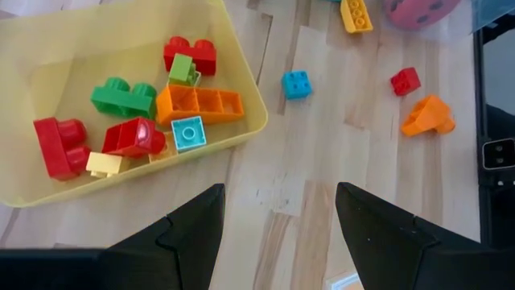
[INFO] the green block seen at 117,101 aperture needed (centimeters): 3.9
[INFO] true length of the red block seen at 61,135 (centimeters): 6.2
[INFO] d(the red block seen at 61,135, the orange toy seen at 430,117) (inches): 18.5
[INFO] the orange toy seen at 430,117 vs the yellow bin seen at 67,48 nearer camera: yellow bin
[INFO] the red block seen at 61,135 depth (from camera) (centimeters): 27.7
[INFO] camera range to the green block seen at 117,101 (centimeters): 29.0
